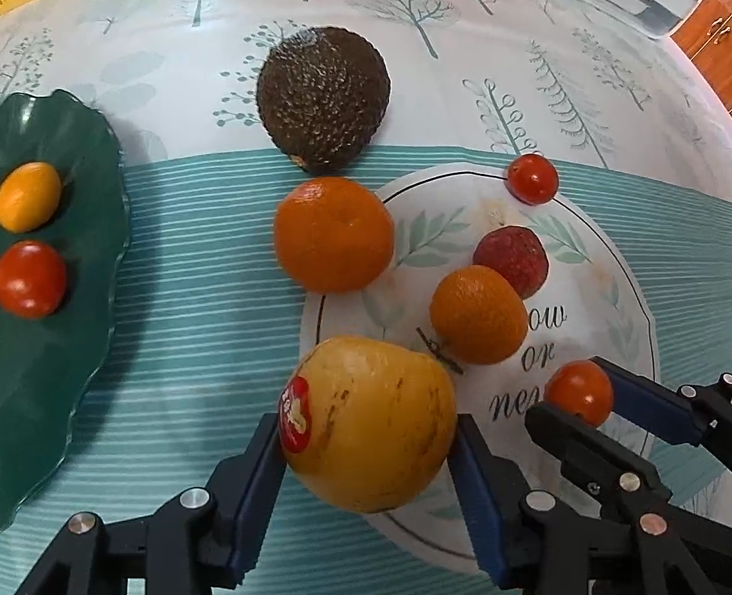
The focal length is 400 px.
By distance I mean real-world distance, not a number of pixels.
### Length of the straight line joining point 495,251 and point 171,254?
14.0 cm

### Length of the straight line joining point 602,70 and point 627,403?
34.2 cm

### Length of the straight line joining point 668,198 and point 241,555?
35.0 cm

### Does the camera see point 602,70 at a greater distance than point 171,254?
yes

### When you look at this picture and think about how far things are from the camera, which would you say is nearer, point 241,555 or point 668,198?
point 241,555

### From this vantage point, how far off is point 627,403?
12.6 cm

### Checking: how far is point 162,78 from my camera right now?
19.3 cm

